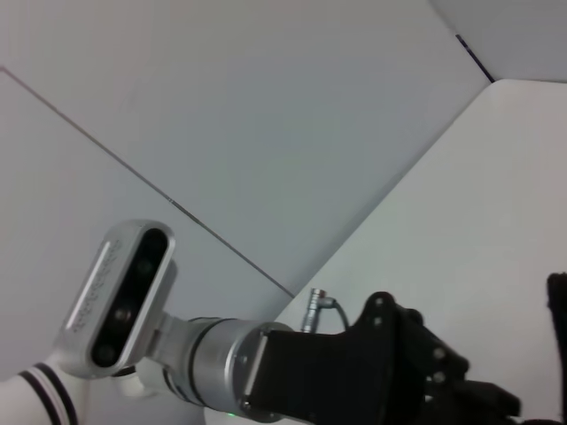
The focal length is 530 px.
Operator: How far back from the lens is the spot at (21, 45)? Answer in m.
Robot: 0.566
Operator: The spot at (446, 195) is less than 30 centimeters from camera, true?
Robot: No.
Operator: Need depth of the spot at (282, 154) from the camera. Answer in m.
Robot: 0.685
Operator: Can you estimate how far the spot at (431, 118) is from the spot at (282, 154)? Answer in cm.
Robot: 21.2
